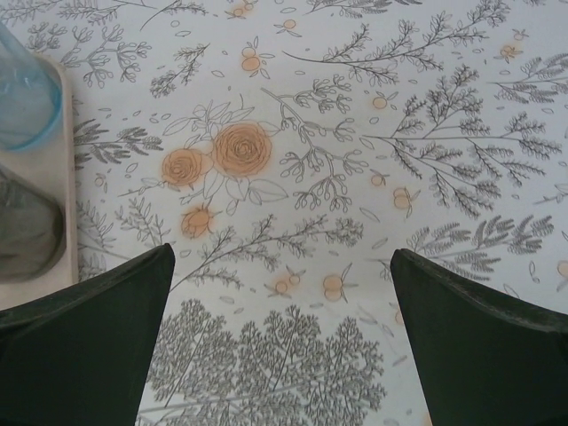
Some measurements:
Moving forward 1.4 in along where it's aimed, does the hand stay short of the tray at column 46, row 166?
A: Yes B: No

A

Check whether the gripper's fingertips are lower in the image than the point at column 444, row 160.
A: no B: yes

B

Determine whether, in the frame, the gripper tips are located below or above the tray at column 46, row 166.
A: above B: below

B

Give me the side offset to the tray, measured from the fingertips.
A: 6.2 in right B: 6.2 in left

B

